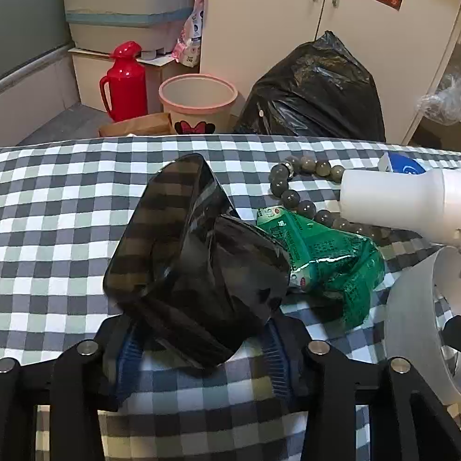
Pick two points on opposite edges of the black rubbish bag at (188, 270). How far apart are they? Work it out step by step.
Physical span ≈ 5.0 cm
Edges: (136, 319), (242, 221)
Apparent span = sqrt((242 - 136)^2 + (319 - 221)^2) = 144 px
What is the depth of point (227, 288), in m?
0.087
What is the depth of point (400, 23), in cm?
44.2
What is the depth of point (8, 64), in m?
0.765
